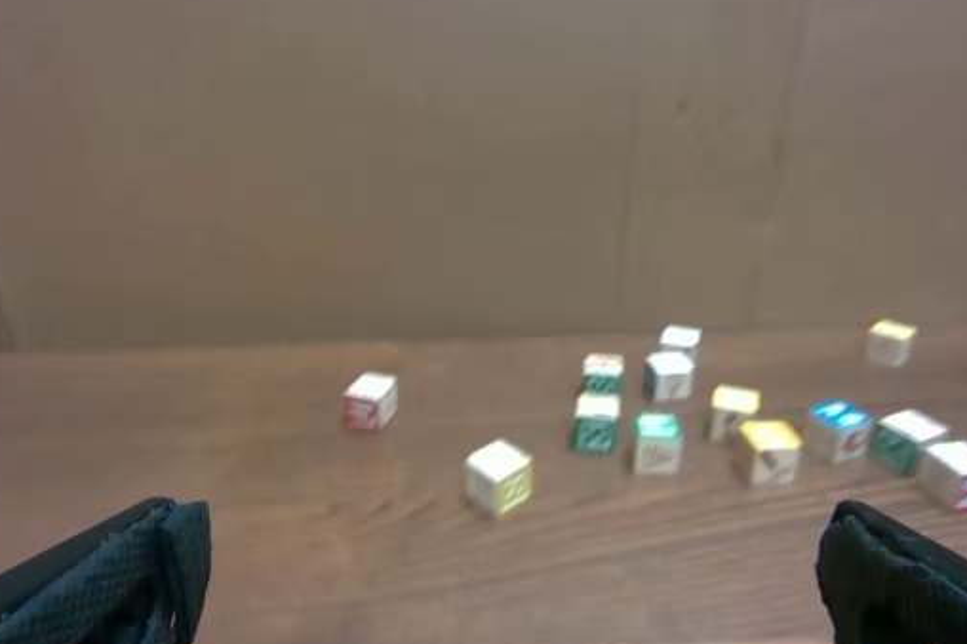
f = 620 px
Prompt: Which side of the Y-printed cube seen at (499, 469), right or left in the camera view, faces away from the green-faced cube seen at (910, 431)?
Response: Left

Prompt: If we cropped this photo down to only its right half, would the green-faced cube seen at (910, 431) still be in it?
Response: Yes

